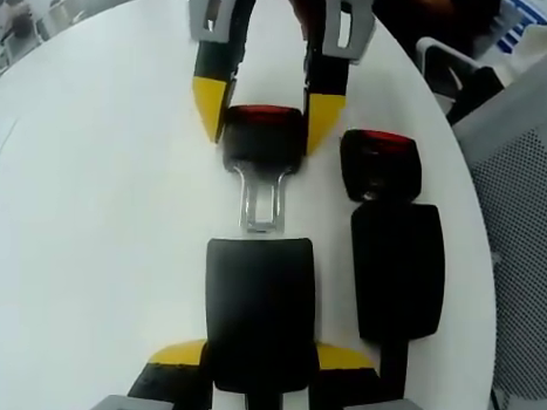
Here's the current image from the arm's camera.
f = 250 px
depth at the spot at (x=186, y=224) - 5.6 in
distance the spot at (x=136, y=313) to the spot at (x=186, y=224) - 2.5 in
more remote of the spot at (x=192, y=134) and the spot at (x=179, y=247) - the spot at (x=192, y=134)
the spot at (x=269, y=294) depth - 3.9 in
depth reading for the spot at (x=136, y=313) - 4.7 in
